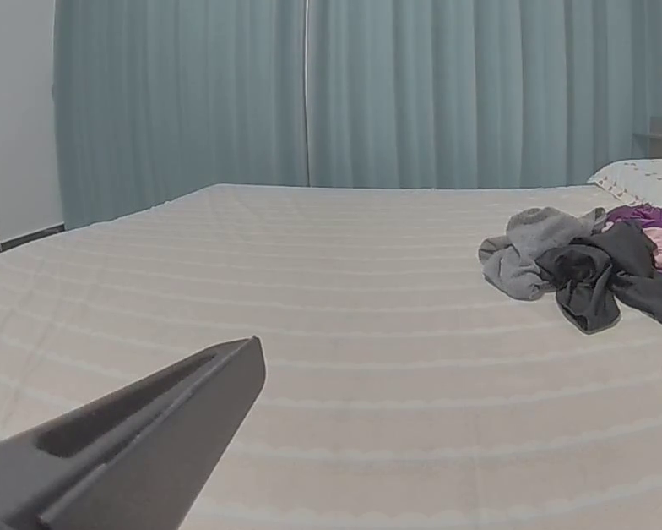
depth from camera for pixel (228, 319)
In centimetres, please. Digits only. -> 70.9
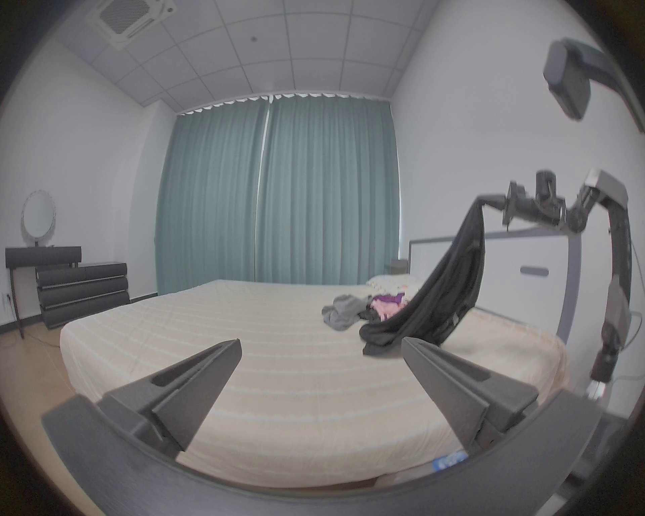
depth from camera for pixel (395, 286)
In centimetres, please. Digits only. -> 113.9
